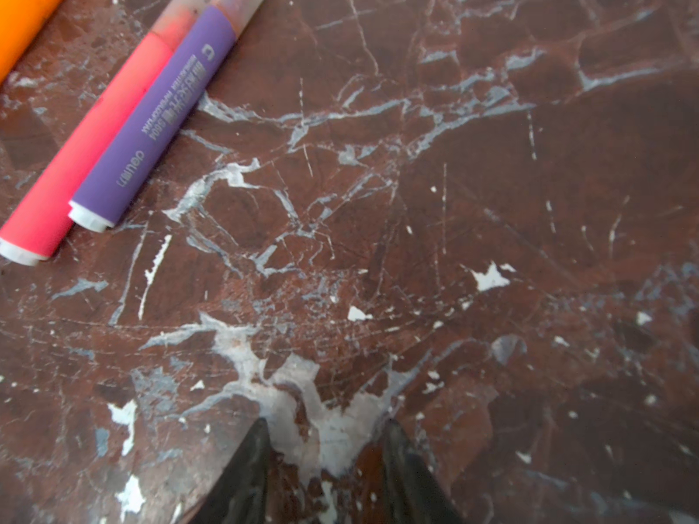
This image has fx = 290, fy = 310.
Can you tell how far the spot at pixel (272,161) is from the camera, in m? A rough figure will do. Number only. 0.12
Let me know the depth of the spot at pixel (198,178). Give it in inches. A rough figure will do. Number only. 5
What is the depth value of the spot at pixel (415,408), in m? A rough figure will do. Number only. 0.10
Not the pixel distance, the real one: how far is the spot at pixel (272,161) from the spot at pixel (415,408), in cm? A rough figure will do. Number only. 10
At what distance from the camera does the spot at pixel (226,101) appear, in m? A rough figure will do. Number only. 0.13
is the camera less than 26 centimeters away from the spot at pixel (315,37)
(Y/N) Y.
